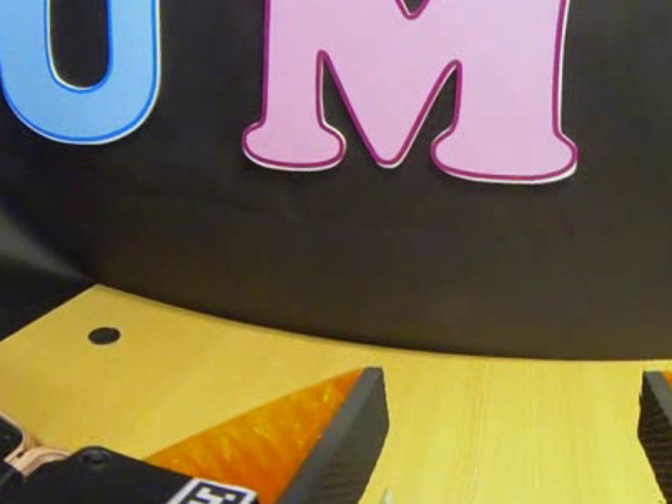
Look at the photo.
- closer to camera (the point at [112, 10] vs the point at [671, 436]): point at [671, 436]
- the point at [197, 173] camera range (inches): 24
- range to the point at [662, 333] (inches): 23
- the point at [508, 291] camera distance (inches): 24
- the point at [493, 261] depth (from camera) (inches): 23
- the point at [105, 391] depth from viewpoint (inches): 26
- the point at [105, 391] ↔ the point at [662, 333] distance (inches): 29
